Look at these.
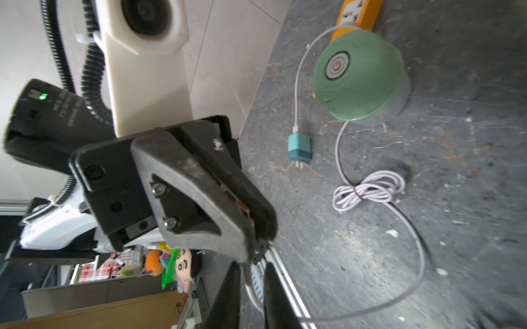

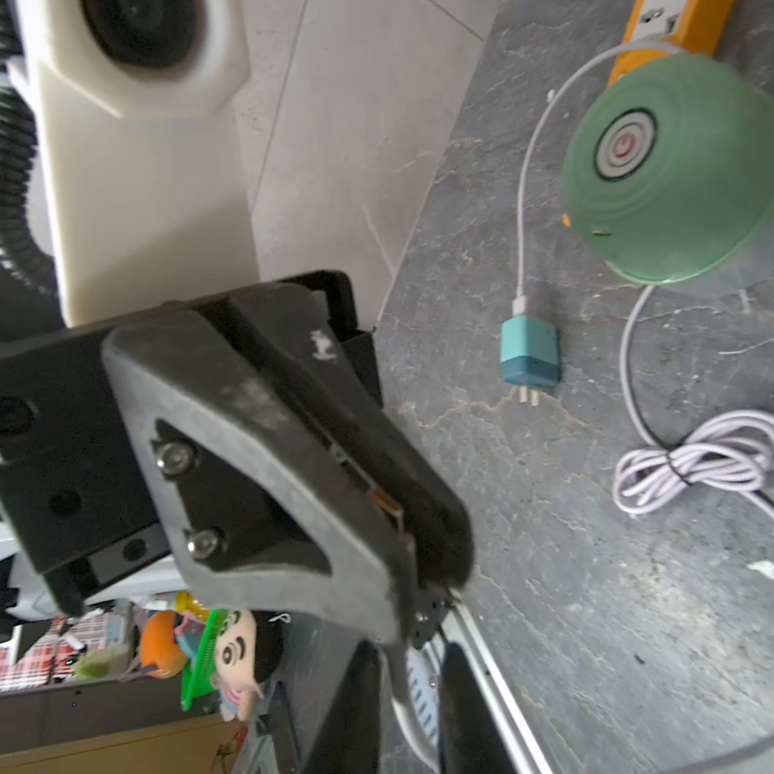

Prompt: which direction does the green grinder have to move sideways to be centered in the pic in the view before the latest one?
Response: Left.

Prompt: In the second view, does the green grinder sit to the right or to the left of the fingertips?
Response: Right.

